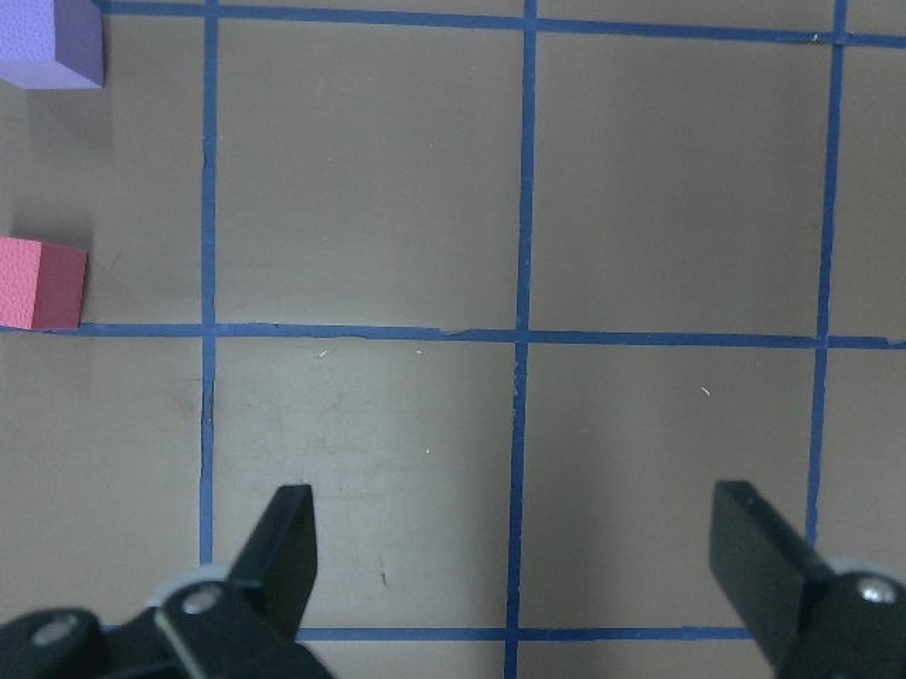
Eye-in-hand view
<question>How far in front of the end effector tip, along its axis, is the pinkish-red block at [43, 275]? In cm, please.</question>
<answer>Approx. 29.0 centimeters.</answer>
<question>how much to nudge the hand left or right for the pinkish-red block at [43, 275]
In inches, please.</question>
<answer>11.9 inches to the left.</answer>
